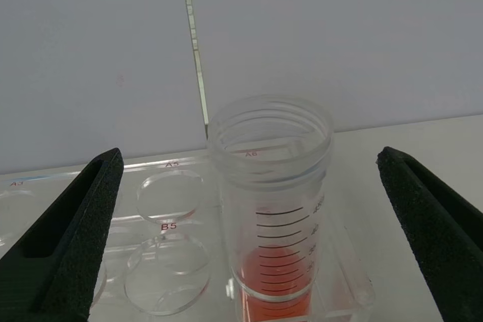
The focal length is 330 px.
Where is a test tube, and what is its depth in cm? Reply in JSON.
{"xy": [270, 130], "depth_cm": 27.4}
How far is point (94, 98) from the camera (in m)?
0.244
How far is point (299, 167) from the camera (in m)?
0.235
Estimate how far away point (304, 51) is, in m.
0.237
